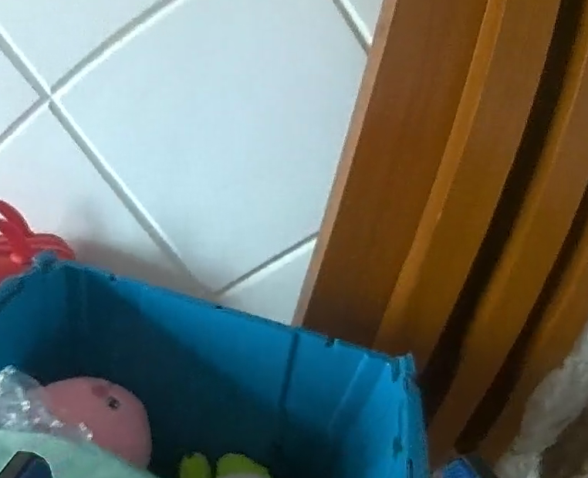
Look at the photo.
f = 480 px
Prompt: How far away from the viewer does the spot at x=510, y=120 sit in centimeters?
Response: Approx. 55.6 cm

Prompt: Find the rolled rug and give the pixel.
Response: I can't see the rolled rug here.

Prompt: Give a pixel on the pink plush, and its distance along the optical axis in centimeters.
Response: x=105, y=407, 42.8 cm

